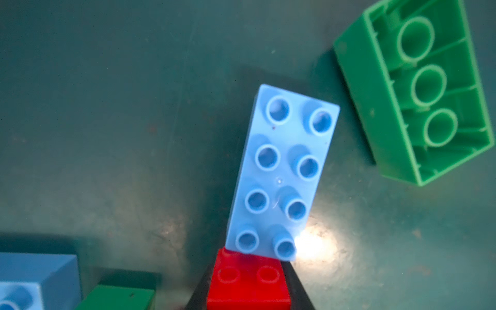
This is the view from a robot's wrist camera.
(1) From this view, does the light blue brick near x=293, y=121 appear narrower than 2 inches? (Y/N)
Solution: Y.
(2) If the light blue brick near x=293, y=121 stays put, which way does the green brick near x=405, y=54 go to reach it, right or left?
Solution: Left.
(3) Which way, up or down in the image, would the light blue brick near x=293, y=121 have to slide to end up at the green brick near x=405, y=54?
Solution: Up.
